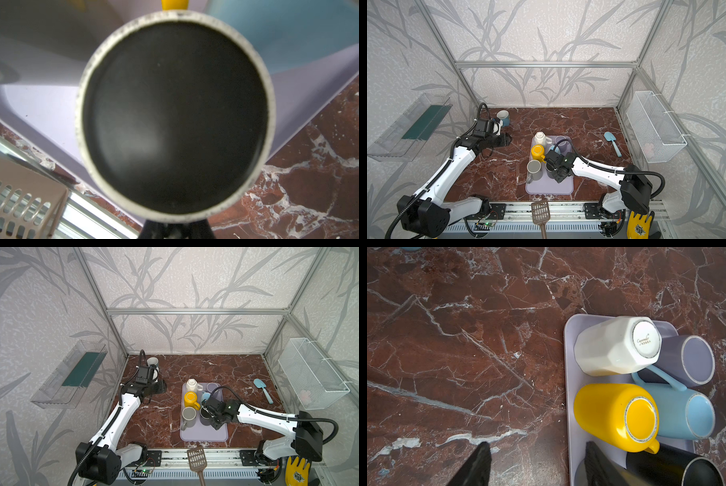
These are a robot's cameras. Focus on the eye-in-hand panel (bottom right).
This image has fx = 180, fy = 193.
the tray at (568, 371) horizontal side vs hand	Right.
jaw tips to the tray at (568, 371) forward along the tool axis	0.199 metres.
